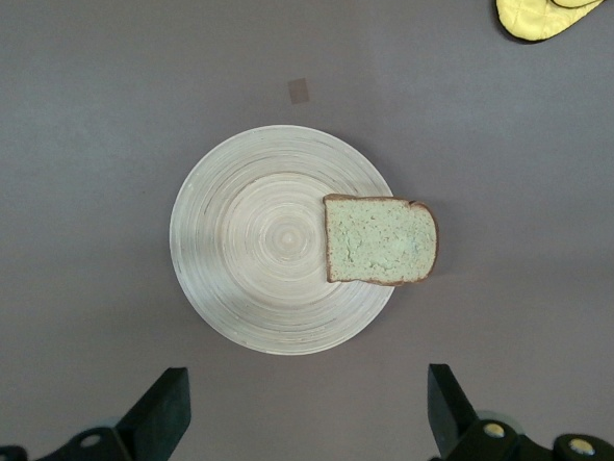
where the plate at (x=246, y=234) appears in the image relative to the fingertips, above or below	above
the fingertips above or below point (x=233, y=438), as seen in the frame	above
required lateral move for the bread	right
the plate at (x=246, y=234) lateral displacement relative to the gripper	4 inches left
